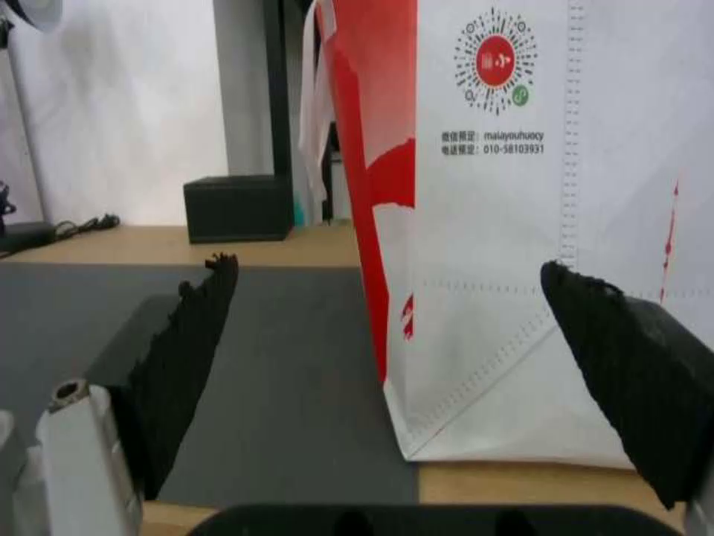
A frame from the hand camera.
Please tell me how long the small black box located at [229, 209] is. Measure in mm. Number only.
213
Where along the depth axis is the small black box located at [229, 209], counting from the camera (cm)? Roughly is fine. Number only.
74
